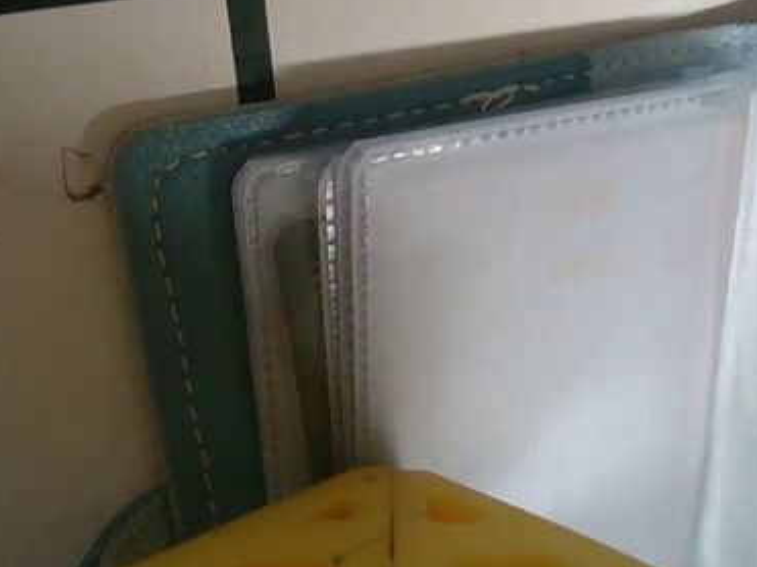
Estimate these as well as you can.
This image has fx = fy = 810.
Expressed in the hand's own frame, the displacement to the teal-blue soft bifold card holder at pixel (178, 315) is 2.1 centimeters left, 2.8 centimeters up and 0.1 centimeters back.
